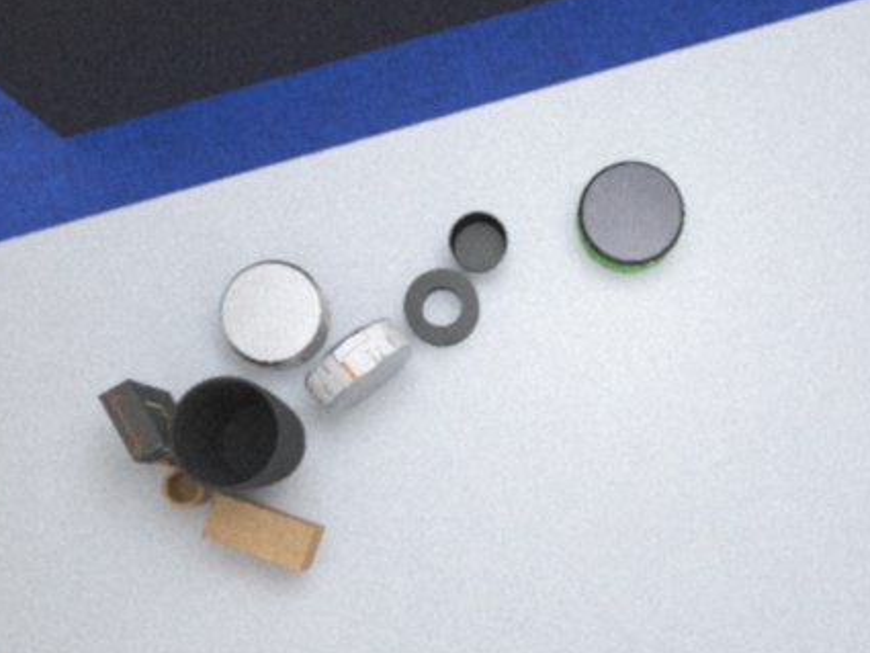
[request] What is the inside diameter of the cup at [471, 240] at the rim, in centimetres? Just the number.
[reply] 4.5
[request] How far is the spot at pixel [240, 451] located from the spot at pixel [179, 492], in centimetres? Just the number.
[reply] 5.8
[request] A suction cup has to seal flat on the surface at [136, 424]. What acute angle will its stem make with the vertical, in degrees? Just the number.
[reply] 1
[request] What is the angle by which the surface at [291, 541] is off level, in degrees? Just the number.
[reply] 0
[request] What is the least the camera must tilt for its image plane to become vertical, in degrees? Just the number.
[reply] 80
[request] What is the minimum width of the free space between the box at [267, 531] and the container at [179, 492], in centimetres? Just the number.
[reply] 1.3
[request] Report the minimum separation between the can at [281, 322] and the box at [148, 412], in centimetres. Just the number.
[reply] 6.4
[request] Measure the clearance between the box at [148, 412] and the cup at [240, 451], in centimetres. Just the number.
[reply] 0.8
